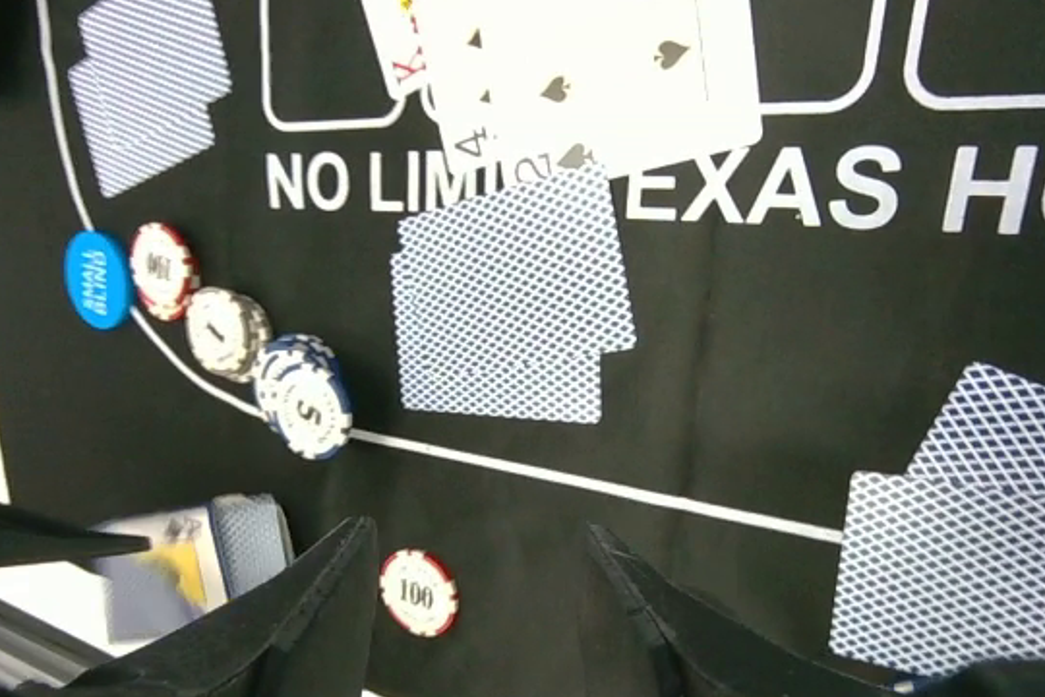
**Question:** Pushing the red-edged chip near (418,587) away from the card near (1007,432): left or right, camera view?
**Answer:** Left.

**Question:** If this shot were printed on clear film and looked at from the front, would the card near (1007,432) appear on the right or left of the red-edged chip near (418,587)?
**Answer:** Right.

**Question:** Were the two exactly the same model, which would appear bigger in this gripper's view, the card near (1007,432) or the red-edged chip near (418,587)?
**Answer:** The card.

